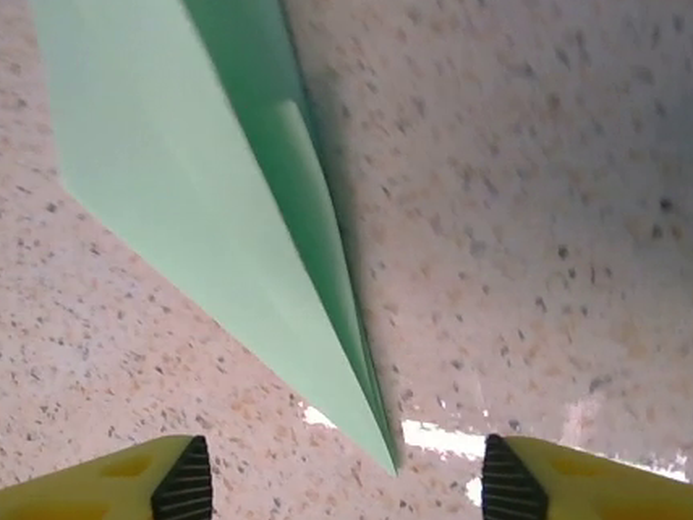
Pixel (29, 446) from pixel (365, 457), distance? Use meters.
0.147m
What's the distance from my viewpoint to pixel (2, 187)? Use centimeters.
22.2cm
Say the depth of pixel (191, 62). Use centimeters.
16.1cm
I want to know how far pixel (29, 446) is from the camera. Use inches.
9.4in
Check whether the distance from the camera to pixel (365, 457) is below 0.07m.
no
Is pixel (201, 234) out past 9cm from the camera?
yes
